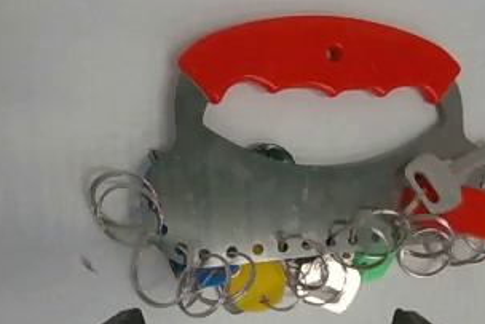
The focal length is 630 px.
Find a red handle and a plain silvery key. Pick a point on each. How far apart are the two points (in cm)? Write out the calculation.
Red handle: pixel (331, 55), depth ≈ 23.0 cm
Plain silvery key: pixel (445, 174), depth ≈ 24.3 cm
Gap in the image plane ≈ 6.2 cm
Depth gap = 24.3 − 23.0 = 1.3 cm
Distance = √(gap in the image plane² + depth gap²) = √(6.2² + 1.3²) = 6.3 cm
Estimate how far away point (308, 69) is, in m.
0.222
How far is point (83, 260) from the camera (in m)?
0.208
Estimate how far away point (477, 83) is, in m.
0.258
